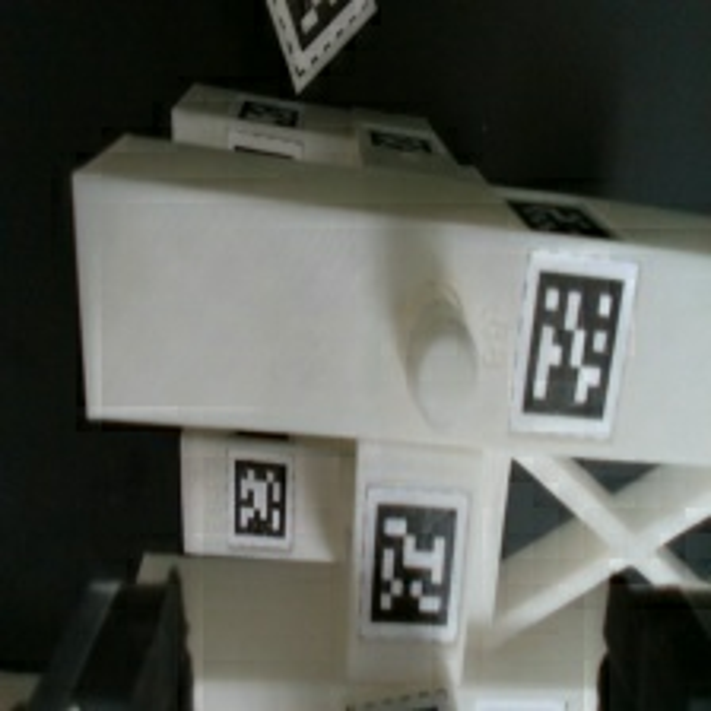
Q1. I want to know how far pixel column 312, row 401 is from the camera.
A. 1.0 in
B. 2.1 in
C. 4.4 in
A1. C

Q2. Which one's further back, pixel column 357, row 122 or pixel column 633, row 315?
A. pixel column 633, row 315
B. pixel column 357, row 122
A2. B

Q3. Depth to pixel column 280, row 223, please.
A. 5.7 in
B. 4.1 in
A3. B

Q4. Let me know whether pixel column 417, row 207 is farther from the camera than 6 in.
A. Yes
B. No
A4. B

Q5. What's the camera depth reading for pixel column 103, row 188?
A. 3.9 in
B. 7.0 in
A5. A

